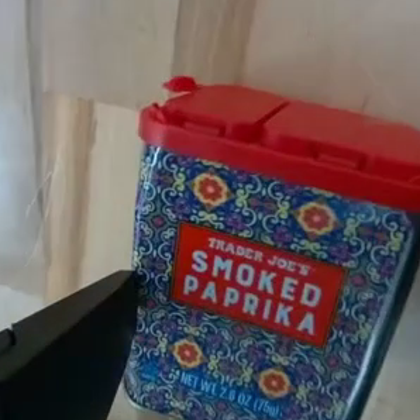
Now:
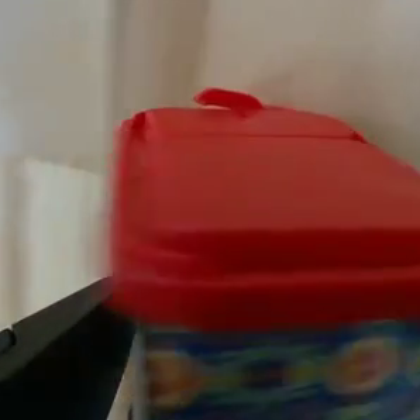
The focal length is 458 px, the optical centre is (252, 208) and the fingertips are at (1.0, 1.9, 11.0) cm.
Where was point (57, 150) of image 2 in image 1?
[122, 92]
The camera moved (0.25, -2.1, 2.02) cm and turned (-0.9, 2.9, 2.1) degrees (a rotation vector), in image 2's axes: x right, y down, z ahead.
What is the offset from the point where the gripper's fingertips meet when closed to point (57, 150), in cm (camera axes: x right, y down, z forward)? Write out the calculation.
Match in image 1: (122, 92)
Lens distortion: small
Without the rotation = (122, 92) rotated by (0.9, -2.9, -2.1) degrees = (92, 88)
Shift in y = 88 − 150 = -62 px
Pixels from centre = 88 − 208 = -120 px
Depth = (focal length × move down − pixels from centre × move ahead) ÷ shift = (458 × (-2.1) − (-120) × 2.02) ÷ (-62) = (-961.8 − (-242.4)) ÷ (-62) = -719.4 ÷ (-62) = 11.6 cm
Right of the camera = (x − centre x) × depth ÷ focal length = (57 − 252) × 11.6 ÷ 458 = -4.9 cm
Down from the camera = (y − centre y) × depth ÷ focal length = (150 − 208) × 11.6 ÷ 458 = -1.5 cm
From the fingertips = (right, down, depth) − fingertips = (-4.9, -1.5, 11.6) − (1.0, 1.9, 11.0) = (-5.9, -3.4, 0.6) cm
Between the fingers? no
